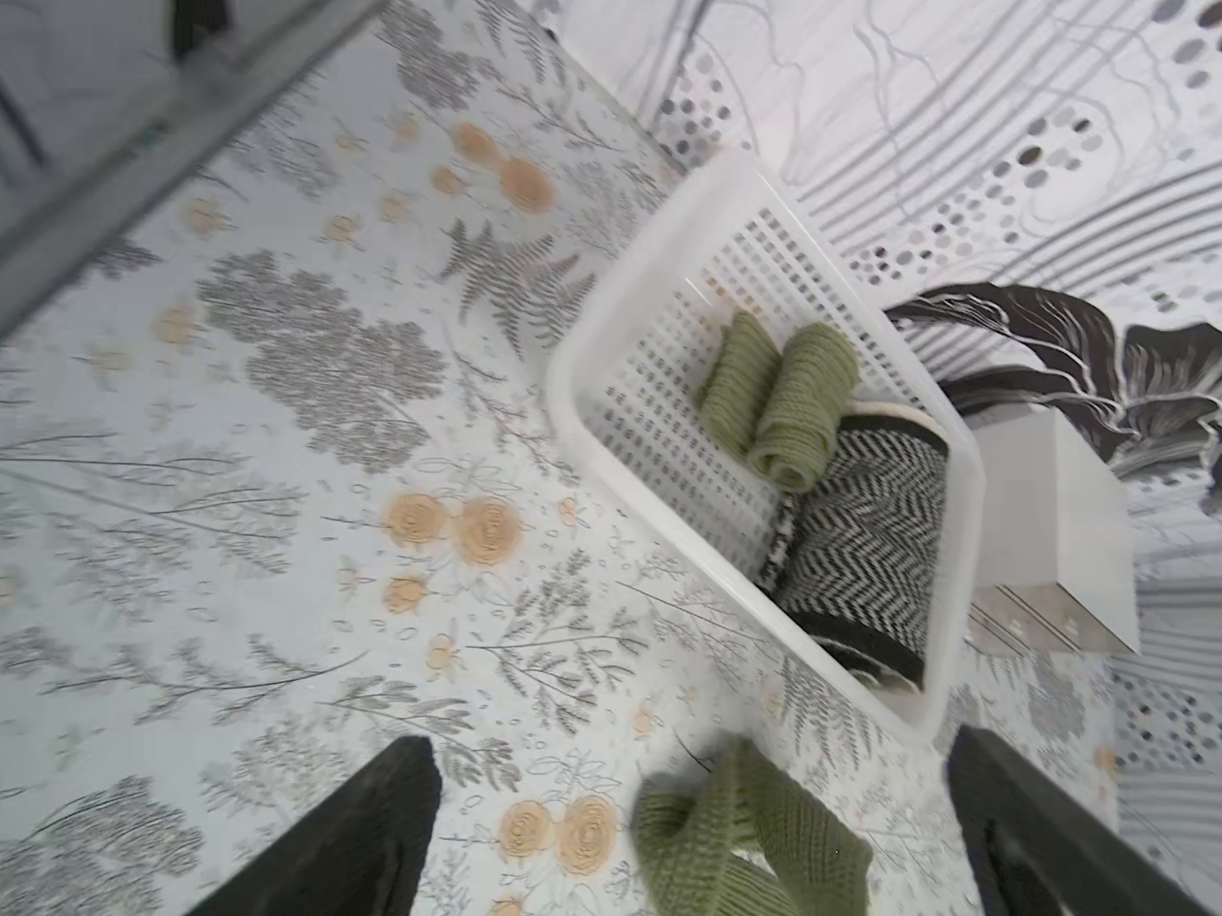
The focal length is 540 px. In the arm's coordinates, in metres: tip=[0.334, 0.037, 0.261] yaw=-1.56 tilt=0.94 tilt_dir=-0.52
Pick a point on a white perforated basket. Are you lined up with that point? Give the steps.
White perforated basket: pixel (725, 252)
Going straight down, the gripper lands at: (422, 672)
Gap right in the picture ≈ 0.179 m
Gap up in the picture ≈ 0.294 m
Picture right, in the arm's axes = (cos(yaw), sin(yaw)) = (cos(-1.56), sin(-1.56)) = (0.011, -1.000)
Picture up, in the arm's axes = (-sin(yaw), cos(yaw)) = (1.000, 0.011)
Move = gap right × picture right + gap up × picture up = 0.179 × (0.011, -1.000) + 0.294 × (1.000, 0.011) = (0.296, -0.176) m
Goal = tip + move = (0.334, 0.037) + (0.296, -0.176) = (0.630, -0.139) m
Length of the move = √(0.296² + (-0.176)²) = 0.344 m
Lined up (within 0.02 m)? 0.344 ≥ 0.02, so no
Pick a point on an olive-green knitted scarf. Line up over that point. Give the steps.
Olive-green knitted scarf: pixel (751, 812)
Going straight down, the gripper lands at: (422, 672)
Gap right in the picture ≈ 0.210 m
Gap up in the picture ≈ -0.089 m
Picture right, in the arm's axes = (cos(yaw), sin(yaw)) = (cos(-1.56), sin(-1.56)) = (0.011, -1.000)
Picture up, in the arm's axes = (-sin(yaw), cos(yaw)) = (1.000, 0.011)
Move = gap right × picture right + gap up × picture up = 0.210 × (0.011, -1.000) + (-0.089) × (1.000, 0.011) = (-0.087, -0.211) m
Goal = tip + move = (0.334, 0.037) + (-0.087, -0.211) = (0.247, -0.174) m
Length of the move = √((-0.087)² + (-0.211)²) = 0.228 m
Already lined up (within 0.02 m)? 0.228 ≥ 0.02, so no
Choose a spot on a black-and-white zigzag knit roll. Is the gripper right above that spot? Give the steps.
Black-and-white zigzag knit roll: pixel (847, 575)
Going straight down, the gripper lands at: (422, 672)
Gap right in the picture ≈ 0.254 m
Gap up in the picture ≈ 0.054 m
Picture right, in the arm's axes = (cos(yaw), sin(yaw)) = (cos(-1.56), sin(-1.56)) = (0.011, -1.000)
Picture up, in the arm's axes = (-sin(yaw), cos(yaw)) = (1.000, 0.011)
Move = gap right × picture right + gap up × picture up = 0.254 × (0.011, -1.000) + 0.054 × (1.000, 0.011) = (0.057, -0.253) m
Goal = tip + move = (0.334, 0.037) + (0.057, -0.253) = (0.391, -0.216) m
Length of the move = √(0.057² + (-0.253)²) = 0.259 m
Lined up (within 0.02 m)? 0.259 ≥ 0.02, so no
